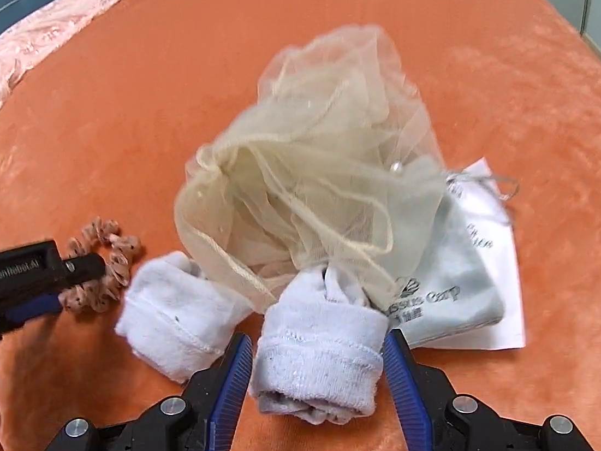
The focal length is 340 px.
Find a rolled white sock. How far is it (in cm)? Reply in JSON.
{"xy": [321, 366], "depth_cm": 11.6}
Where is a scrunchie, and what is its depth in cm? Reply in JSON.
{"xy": [113, 267], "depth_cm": 19.7}
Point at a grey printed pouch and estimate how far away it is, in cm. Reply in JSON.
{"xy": [452, 295], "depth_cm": 13.4}
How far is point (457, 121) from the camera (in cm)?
22.9
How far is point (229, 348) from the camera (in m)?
0.106
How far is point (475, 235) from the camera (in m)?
0.161
